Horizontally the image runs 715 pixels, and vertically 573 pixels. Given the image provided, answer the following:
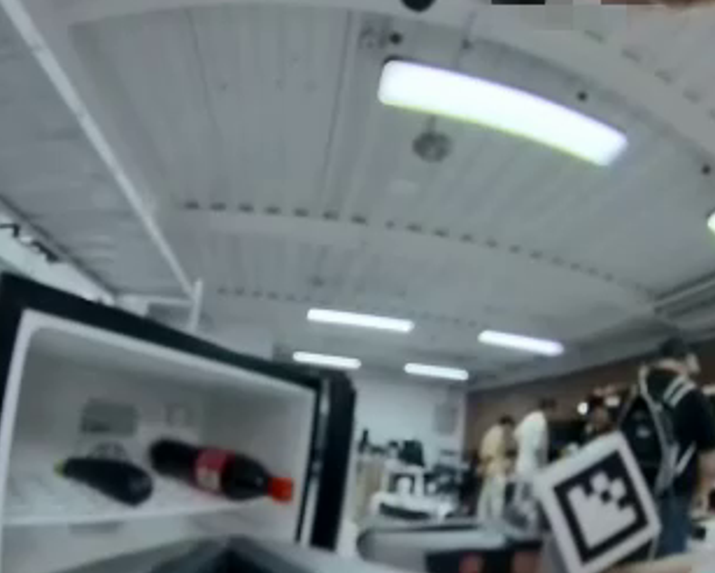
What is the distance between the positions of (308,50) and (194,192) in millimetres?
1485

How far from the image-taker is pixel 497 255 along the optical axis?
335.4cm

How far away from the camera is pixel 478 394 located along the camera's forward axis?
673.7 centimetres

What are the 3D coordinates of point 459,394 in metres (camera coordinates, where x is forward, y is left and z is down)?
(6.795, -2.019, 1.969)

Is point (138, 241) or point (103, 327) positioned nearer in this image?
point (103, 327)

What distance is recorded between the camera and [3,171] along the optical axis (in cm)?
75.8

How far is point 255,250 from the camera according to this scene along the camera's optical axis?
136.14 inches

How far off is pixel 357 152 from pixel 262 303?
8.937 feet

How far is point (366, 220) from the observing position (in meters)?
3.065

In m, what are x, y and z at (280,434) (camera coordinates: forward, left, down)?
(0.455, 0.098, 0.205)

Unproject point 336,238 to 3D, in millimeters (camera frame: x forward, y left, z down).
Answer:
(3122, 170, -409)

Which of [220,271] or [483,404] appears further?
[483,404]

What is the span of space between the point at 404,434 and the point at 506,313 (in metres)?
2.836

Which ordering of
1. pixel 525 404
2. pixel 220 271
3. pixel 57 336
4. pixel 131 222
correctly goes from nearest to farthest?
pixel 57 336
pixel 131 222
pixel 220 271
pixel 525 404

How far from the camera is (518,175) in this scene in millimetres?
2483

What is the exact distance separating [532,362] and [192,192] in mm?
5936

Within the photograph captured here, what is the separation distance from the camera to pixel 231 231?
296.5 cm

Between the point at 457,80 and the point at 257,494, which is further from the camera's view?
the point at 457,80

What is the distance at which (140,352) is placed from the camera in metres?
0.241

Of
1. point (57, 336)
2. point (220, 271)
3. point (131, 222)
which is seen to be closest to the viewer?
point (57, 336)

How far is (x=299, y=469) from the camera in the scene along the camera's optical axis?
1.402 ft

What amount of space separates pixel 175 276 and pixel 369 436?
519.7 cm

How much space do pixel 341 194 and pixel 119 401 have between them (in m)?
2.511
